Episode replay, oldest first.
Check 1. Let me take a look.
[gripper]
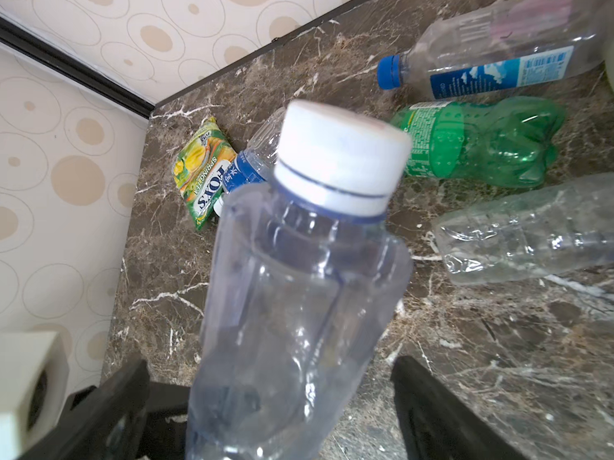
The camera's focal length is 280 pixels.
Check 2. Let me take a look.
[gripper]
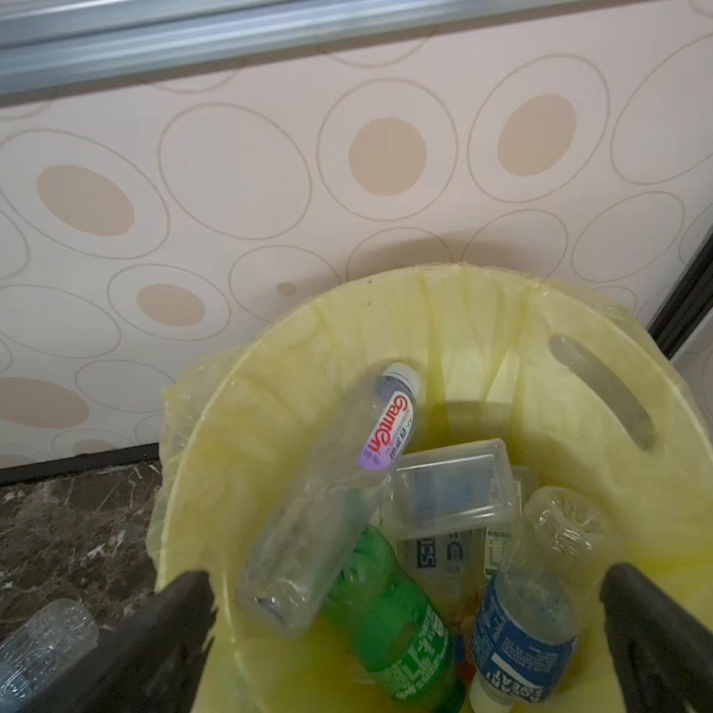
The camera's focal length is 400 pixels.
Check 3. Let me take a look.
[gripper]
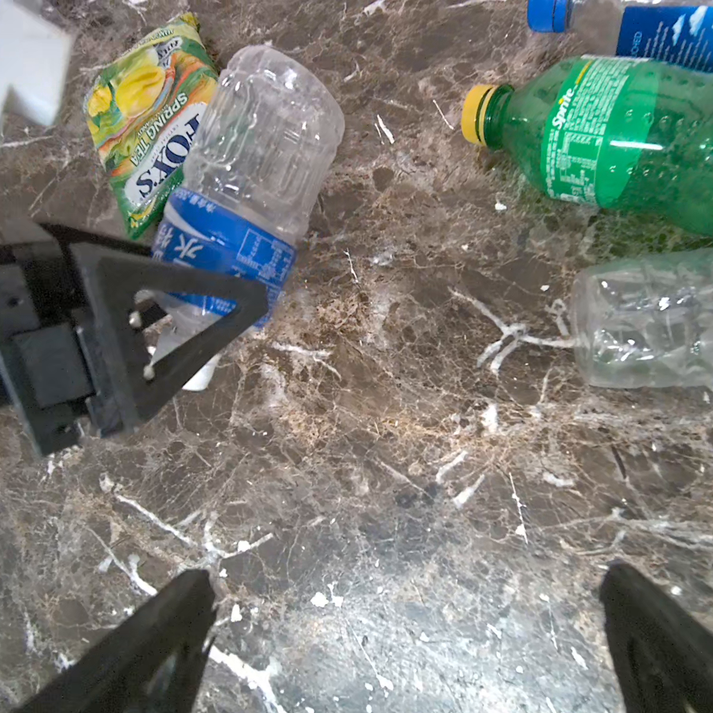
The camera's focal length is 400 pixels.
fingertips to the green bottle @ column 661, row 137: 19.3 cm
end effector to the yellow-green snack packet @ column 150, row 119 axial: 31.6 cm
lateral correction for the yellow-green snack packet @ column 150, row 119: 20.5 cm to the left
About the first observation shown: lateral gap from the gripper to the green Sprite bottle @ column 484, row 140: 15.9 cm to the right
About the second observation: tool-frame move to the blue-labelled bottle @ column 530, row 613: 8.2 cm to the right / 16.8 cm down / 10.2 cm forward
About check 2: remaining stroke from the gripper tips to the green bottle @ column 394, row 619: 10.4 cm
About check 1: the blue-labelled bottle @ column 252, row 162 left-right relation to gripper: left
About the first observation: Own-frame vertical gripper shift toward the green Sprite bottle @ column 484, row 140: up
